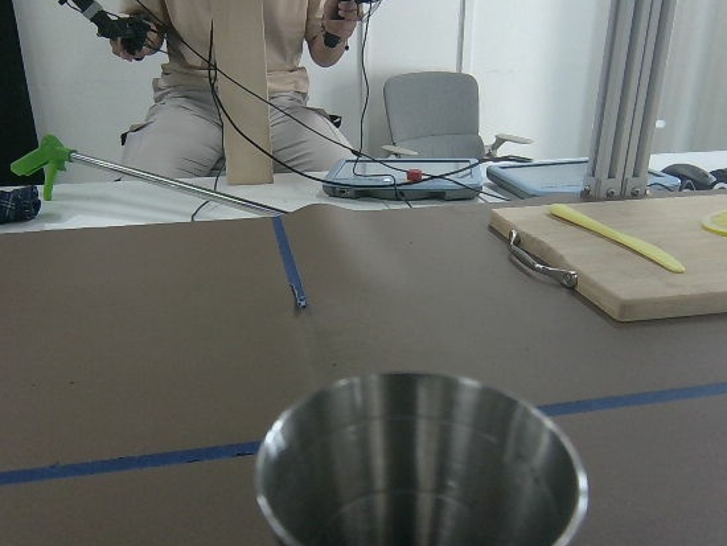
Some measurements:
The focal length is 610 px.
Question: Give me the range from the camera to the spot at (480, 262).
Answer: The camera is 21.2 in from the spot at (480, 262).

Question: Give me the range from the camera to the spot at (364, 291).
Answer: The camera is 18.9 in from the spot at (364, 291).

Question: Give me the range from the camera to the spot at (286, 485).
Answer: The camera is 7.1 in from the spot at (286, 485).

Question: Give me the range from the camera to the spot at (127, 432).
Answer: The camera is 12.3 in from the spot at (127, 432).

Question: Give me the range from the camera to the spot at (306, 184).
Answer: The camera is 49.7 in from the spot at (306, 184).

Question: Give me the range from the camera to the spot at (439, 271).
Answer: The camera is 20.4 in from the spot at (439, 271).

